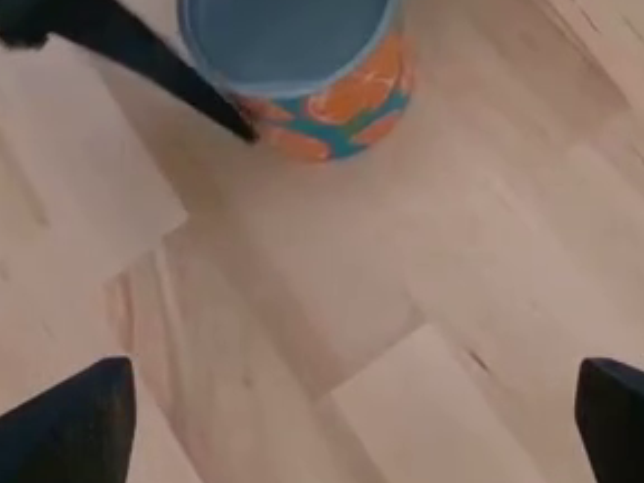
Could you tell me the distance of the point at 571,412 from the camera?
8.51 inches

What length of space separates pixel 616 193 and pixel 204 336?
0.460ft

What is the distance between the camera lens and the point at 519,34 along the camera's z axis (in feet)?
0.803

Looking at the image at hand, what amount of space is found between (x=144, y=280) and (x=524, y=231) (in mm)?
130

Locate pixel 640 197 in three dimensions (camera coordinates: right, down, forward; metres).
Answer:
(0.097, -0.013, 0.226)

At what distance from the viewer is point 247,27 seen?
206 mm

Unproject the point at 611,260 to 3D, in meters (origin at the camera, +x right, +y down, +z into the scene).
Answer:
(0.088, 0.006, 0.223)

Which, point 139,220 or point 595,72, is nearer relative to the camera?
point 595,72

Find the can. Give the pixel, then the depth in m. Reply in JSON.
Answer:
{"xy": [302, 25], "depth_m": 0.203}

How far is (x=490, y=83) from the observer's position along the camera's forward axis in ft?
0.798

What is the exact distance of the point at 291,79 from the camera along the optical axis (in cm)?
20.0

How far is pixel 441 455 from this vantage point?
221mm

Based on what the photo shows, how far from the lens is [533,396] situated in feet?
0.720

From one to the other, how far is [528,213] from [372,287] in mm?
55

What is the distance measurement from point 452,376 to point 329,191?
73 millimetres

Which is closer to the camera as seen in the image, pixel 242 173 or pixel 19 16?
pixel 19 16

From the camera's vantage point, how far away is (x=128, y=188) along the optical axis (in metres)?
0.264
